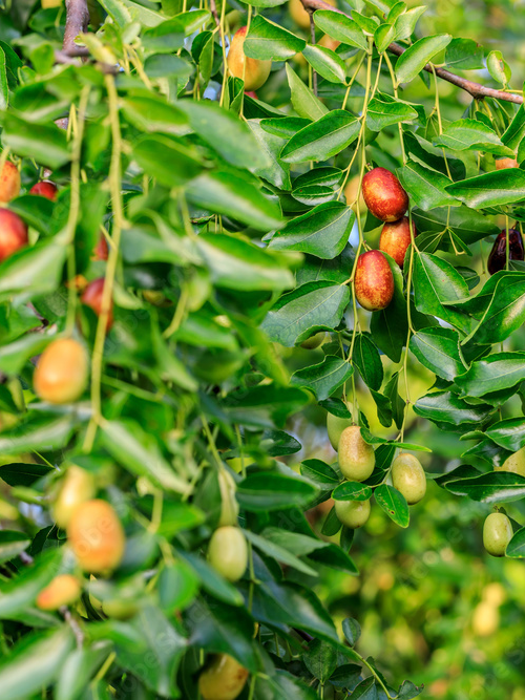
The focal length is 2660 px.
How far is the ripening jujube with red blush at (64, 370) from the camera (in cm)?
101.4
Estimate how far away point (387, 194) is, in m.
1.191
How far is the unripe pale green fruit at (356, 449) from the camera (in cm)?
117.1
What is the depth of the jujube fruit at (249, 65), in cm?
124.9
